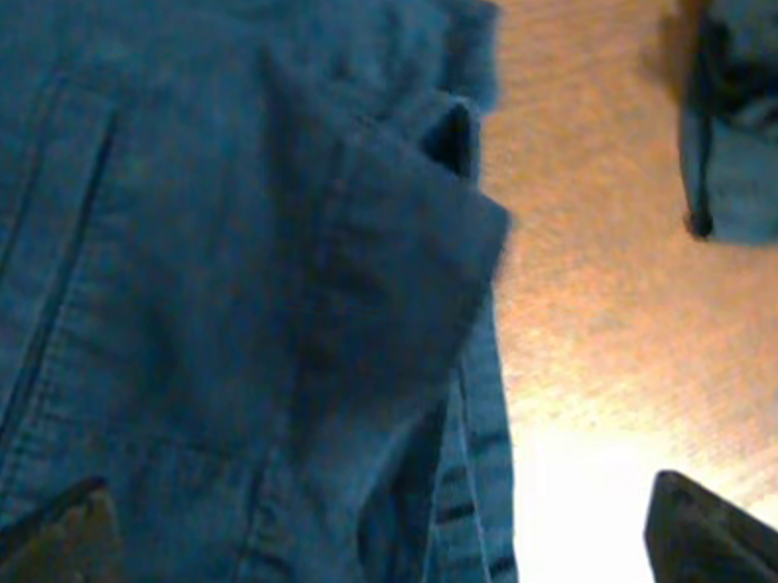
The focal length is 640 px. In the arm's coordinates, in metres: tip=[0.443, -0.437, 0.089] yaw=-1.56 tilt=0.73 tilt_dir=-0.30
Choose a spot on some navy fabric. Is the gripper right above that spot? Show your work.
Navy fabric: at (130, 231)
Where the gripper would land: (297, 473)
Gap right in the picture ≈ -0.050 m
Gap up in the picture ≈ 0.067 m
Picture right, in the arm's axes = (cos(yaw), sin(yaw)) = (cos(-1.56), sin(-1.56)) = (0.011, -1.000)
Picture up, in the arm's axes = (-sin(yaw), cos(yaw)) = (1.000, 0.011)
Move = gap right × picture right + gap up × picture up = -0.050 × (0.011, -1.000) + 0.067 × (1.000, 0.011) = (0.066, 0.051) m
New position = tip + move = (0.443, -0.437) + (0.066, 0.051) = (0.509, -0.386) m
Length of the move = √(0.066² + 0.051²) = 0.083 m
Lined up (within 0.02 m)? 0.083 ≥ 0.02, so no
